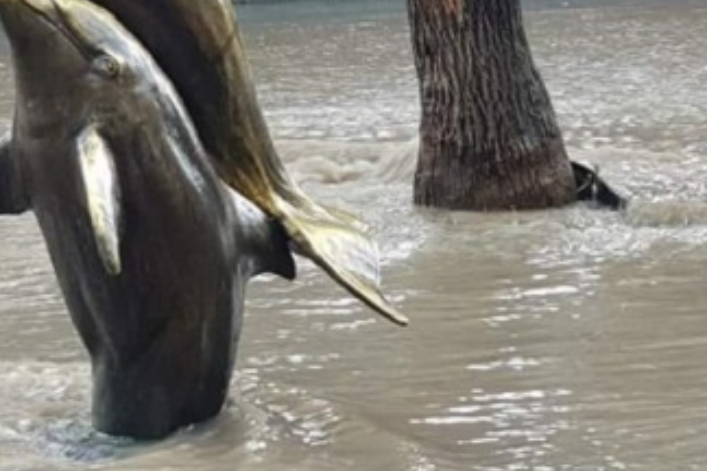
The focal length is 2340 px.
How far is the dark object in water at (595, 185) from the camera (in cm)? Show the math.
Edges: (571, 161), (622, 209)
True size ~ 31.9 cm
Size in pixels = sqrt((622 - 571)**2 + (209 - 161)**2) = 70 px
Distance from the camera = focal length * true size / size in pixels = 2340 * 31.9 / 70 = 1066.4 cm
